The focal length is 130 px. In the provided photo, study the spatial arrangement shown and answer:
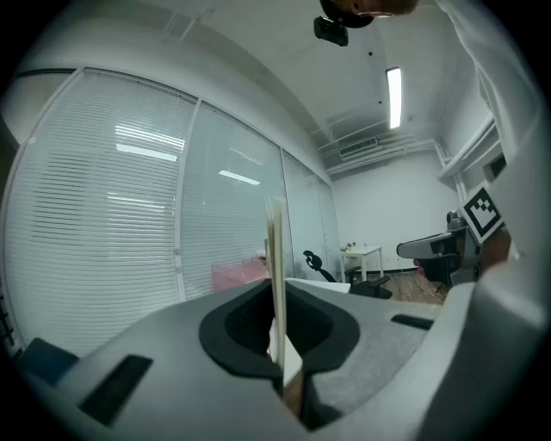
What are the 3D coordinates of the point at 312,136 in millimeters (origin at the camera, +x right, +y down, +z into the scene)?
(968, -2099, 2910)

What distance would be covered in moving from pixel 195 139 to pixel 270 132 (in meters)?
1.10

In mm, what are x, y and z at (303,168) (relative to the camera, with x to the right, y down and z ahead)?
(495, -876, 2135)

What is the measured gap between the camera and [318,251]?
78.19 inches

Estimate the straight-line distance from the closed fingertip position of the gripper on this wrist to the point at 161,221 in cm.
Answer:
75.9

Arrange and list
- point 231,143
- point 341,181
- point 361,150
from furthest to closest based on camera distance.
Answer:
point 341,181
point 361,150
point 231,143

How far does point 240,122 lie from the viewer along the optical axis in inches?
44.73

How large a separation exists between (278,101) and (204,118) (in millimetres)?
1953

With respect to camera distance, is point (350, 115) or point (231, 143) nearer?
point (231, 143)

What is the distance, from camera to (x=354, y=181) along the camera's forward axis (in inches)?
130.31

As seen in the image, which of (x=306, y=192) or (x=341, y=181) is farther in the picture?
(x=341, y=181)

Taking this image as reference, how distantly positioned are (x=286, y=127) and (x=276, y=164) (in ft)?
3.39

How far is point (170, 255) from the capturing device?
56.7 cm

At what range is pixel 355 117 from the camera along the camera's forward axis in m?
2.21

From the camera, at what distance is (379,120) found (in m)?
2.15

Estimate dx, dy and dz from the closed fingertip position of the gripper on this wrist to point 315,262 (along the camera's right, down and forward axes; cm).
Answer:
(41.3, 39.8, 116.4)

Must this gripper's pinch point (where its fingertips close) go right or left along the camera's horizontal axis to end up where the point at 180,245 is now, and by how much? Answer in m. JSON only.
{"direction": "left", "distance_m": 0.527}

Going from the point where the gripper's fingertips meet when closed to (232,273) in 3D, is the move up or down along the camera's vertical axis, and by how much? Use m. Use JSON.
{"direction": "down", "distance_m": 0.212}

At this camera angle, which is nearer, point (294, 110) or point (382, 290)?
point (382, 290)

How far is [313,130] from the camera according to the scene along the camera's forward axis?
273.9 centimetres

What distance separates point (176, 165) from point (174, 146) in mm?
141

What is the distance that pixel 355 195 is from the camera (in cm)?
326.0

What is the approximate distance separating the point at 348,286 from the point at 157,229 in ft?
4.19

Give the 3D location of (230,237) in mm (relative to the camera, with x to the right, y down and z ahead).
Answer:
(-311, 129, 874)

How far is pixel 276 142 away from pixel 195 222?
4.755 feet

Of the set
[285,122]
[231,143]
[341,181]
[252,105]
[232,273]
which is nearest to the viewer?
[232,273]

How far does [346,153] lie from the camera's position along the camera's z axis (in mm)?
2881
